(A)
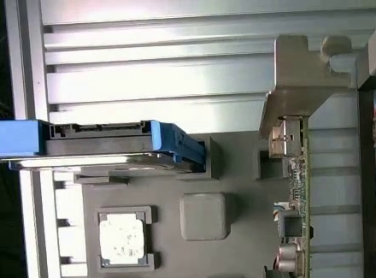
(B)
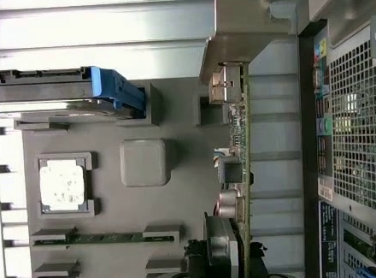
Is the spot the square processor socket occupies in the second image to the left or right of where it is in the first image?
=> Left
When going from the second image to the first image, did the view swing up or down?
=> Up
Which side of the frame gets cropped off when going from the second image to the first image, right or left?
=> Right
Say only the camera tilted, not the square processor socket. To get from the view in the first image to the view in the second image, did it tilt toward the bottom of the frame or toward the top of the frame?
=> Toward the bottom of the frame
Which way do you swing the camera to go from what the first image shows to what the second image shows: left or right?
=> Right
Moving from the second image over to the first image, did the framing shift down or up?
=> Up
